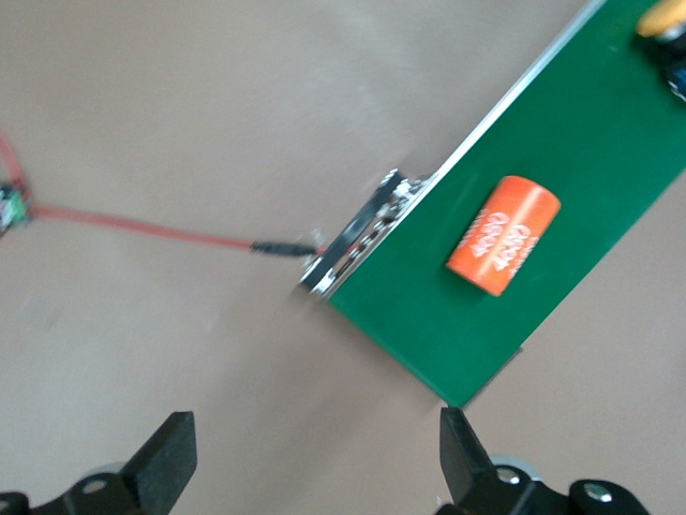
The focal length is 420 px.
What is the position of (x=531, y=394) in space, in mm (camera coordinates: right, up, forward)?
(195, -139, 435)

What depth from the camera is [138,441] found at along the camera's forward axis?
40.4 cm

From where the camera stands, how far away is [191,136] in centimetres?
36.6

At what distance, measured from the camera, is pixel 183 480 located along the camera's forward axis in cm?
13.9

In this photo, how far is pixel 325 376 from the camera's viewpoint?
1.352 ft

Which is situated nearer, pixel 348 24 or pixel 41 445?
pixel 348 24

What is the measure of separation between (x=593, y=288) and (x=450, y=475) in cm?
36.7

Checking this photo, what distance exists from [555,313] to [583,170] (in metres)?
0.160

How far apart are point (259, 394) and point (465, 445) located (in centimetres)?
32.1

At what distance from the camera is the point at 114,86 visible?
0.353 meters

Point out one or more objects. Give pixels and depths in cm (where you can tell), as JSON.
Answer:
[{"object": "orange numbered cylinder", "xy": [503, 236], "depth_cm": 31.1}, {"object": "yellow-capped button", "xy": [665, 16]}]

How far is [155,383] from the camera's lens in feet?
1.303

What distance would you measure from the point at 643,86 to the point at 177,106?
0.384 metres

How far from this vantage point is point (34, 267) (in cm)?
37.0

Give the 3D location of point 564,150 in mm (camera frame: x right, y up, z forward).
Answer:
(173, 89, 328)

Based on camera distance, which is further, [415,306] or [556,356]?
[556,356]

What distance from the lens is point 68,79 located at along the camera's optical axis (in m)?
0.349
